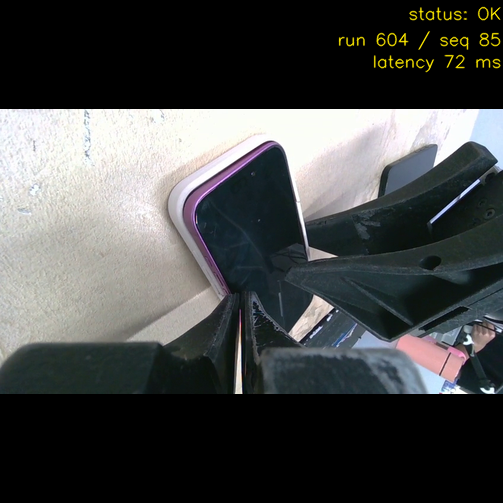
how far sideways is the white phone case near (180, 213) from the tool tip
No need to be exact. Roughly 3 centimetres to the left.
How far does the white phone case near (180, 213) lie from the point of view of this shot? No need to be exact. Looks like 12 centimetres.
